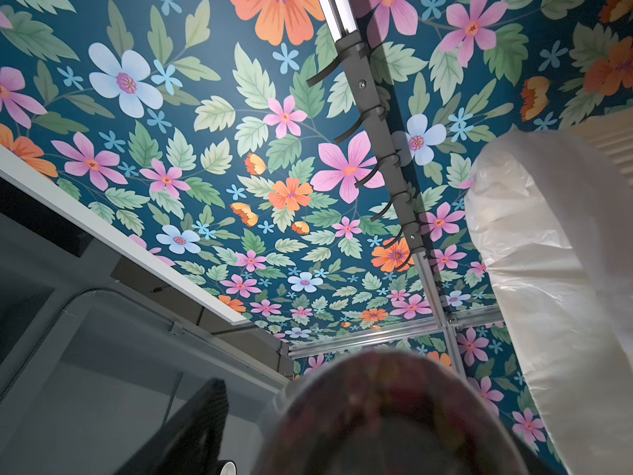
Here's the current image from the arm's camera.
What depth would a depth sensor at the camera report for the spot at (241,180) (centimeters)? Number only.

48.2

What depth would a depth sensor at the camera report for the spot at (442,157) (centimeters)? Number only.

44.6

What depth would a depth sensor at the camera report for the spot at (403,331) (centimeters)? Number only.

86.0

